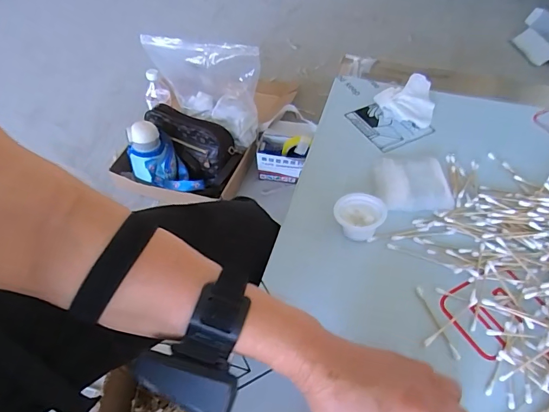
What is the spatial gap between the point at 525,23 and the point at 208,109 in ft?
4.321

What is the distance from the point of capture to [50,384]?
0.342 meters

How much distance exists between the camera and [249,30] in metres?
1.753

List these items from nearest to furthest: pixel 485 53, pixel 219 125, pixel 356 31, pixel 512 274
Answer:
pixel 512 274
pixel 219 125
pixel 485 53
pixel 356 31

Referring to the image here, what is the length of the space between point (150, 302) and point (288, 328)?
0.320 ft

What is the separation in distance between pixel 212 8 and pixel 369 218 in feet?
5.571

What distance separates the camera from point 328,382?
26.8cm

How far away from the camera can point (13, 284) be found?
0.261 meters

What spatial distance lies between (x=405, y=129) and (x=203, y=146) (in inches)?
23.12

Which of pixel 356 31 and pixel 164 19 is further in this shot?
pixel 164 19

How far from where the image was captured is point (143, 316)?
27.7cm

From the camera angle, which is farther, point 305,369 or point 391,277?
point 391,277

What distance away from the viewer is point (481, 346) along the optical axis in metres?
0.352

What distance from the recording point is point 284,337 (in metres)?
0.280

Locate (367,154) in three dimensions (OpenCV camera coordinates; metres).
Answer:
(0.120, -0.067, 0.509)

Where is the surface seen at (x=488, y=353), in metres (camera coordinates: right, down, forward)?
(0.192, 0.132, 0.348)

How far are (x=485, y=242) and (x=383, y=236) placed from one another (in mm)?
107

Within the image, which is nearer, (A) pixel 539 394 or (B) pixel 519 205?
(A) pixel 539 394

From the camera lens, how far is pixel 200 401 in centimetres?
26.3

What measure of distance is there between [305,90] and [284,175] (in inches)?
14.70

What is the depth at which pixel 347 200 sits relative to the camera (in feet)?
1.416

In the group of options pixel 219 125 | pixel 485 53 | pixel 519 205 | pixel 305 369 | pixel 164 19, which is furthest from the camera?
pixel 164 19

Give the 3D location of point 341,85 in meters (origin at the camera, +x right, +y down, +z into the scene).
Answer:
(0.105, -0.189, 0.620)
